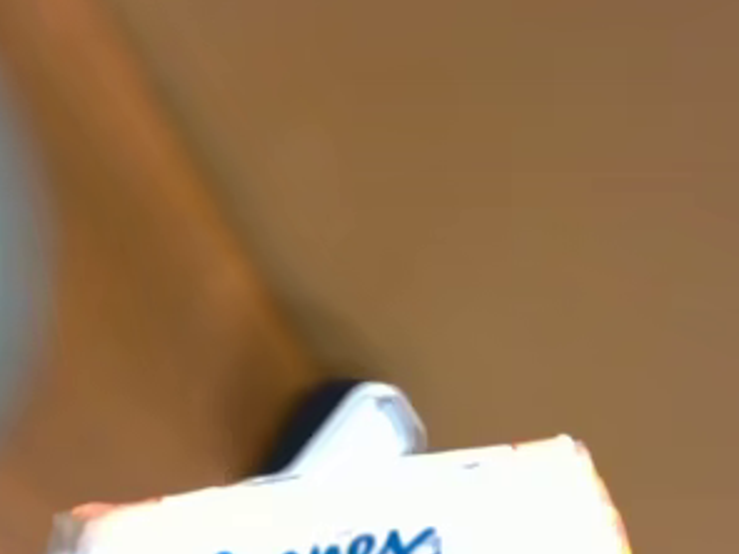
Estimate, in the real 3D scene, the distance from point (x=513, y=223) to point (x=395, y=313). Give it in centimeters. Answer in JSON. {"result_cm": 14.4}
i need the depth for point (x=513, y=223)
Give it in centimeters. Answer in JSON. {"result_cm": 54.6}
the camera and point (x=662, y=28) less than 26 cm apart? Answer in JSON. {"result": false}
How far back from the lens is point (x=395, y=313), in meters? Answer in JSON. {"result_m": 0.651}
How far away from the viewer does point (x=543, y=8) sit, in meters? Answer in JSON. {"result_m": 0.450}
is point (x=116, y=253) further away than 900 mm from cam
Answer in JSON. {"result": false}
